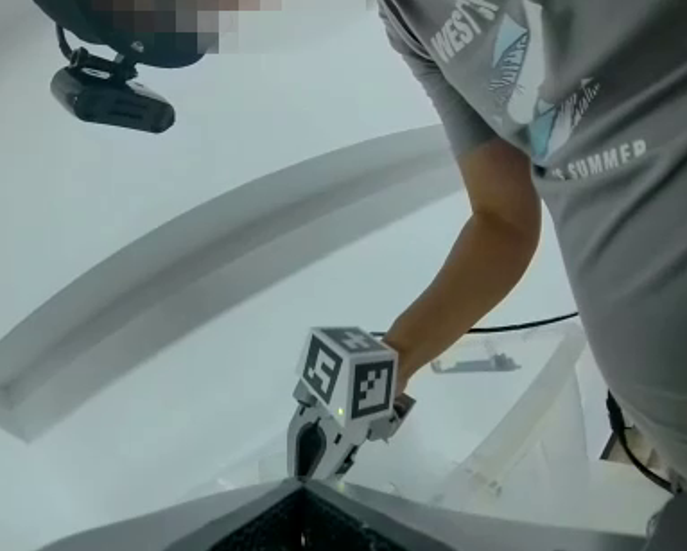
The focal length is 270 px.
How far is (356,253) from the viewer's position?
63.9 cm

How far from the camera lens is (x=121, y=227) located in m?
0.358

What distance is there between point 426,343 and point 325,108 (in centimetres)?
49.4

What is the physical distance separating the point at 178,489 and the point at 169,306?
0.391m

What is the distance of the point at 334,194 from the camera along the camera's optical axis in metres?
0.664

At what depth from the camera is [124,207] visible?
367 mm

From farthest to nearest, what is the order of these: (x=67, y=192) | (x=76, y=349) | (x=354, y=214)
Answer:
(x=354, y=214) → (x=76, y=349) → (x=67, y=192)

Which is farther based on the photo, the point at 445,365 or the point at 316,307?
the point at 316,307

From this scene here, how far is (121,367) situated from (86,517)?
379mm

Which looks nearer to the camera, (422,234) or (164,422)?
(164,422)

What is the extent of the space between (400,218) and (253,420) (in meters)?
0.593

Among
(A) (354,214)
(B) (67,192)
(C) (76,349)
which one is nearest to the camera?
(B) (67,192)

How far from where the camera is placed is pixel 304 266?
592 mm

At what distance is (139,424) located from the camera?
0.390 metres

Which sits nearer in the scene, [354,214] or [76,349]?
[76,349]

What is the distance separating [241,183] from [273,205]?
5.57 inches

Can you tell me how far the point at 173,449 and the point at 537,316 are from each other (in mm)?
1069

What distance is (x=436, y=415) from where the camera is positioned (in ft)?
1.852

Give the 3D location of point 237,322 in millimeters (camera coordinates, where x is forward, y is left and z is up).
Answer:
(515, 214, -90)

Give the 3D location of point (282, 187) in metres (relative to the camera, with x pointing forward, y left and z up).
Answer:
(0.538, 0.117, 0.178)

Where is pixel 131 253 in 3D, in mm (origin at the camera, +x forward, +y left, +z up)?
(382, 350, 53)

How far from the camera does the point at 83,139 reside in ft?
1.222

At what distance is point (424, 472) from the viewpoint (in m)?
0.502
